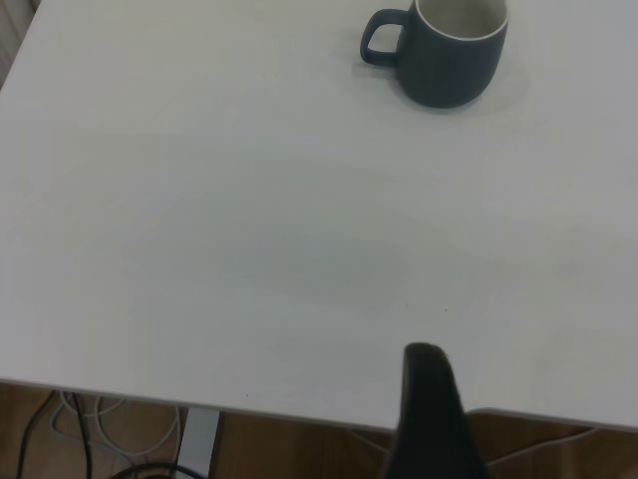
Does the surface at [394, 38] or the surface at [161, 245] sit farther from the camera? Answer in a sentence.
The surface at [394, 38] is deeper.
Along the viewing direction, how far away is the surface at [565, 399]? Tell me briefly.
Somewhere near 47.5 cm.
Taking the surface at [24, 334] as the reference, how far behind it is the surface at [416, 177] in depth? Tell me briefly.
Estimated 7.9 cm.
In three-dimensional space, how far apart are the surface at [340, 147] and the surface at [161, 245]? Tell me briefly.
Around 18.3 cm, point to point.
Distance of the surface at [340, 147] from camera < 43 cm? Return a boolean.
False
